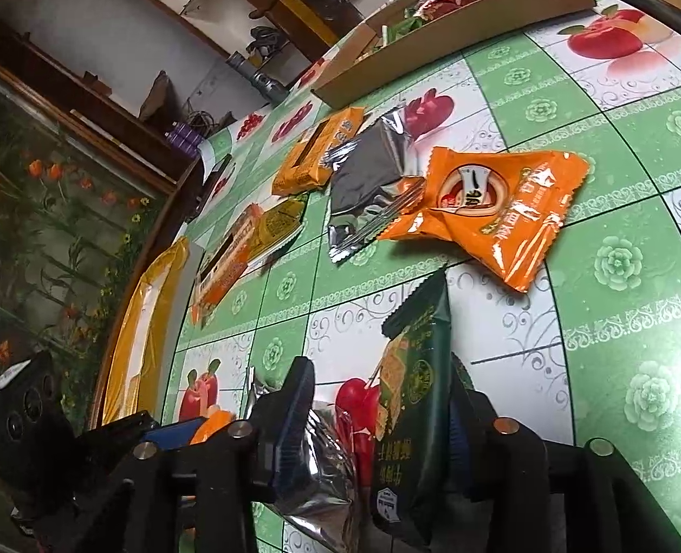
Input: If I'm looking through this camera, how far away is pixel (x=153, y=38) in inches? Digits only.
Output: 50.5
Input: depth of pixel (x=511, y=463)
Give it in inches. Digits only.
Output: 2.4
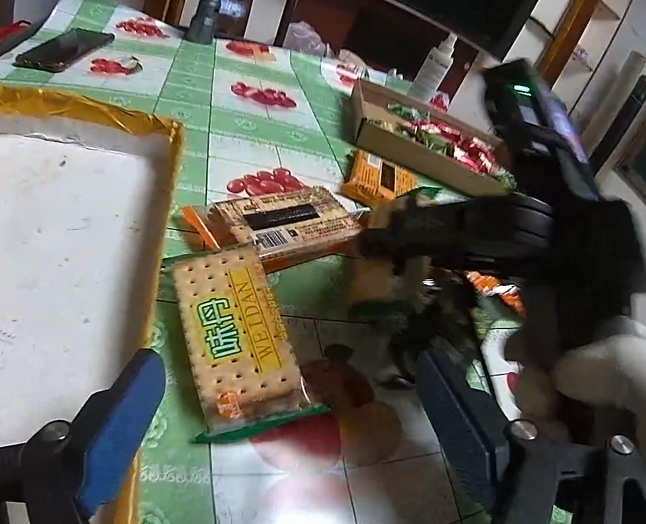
Input: If I'm looking through this camera, how far away is pixel (x=527, y=175) in inches? Digits only.
Output: 5.5
Input: depth of pixel (x=545, y=97)
Give it in inches. Digits only.
Output: 5.3
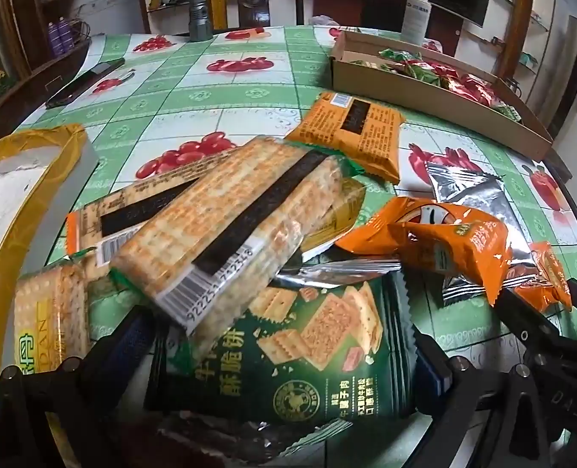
Input: If I'm looking through this camera, how far away is pixel (x=122, y=265) in inches? Digits only.
Output: 2.9
Input: depth of pixel (x=238, y=310)
Give it in inches. Digits only.
Output: 3.1
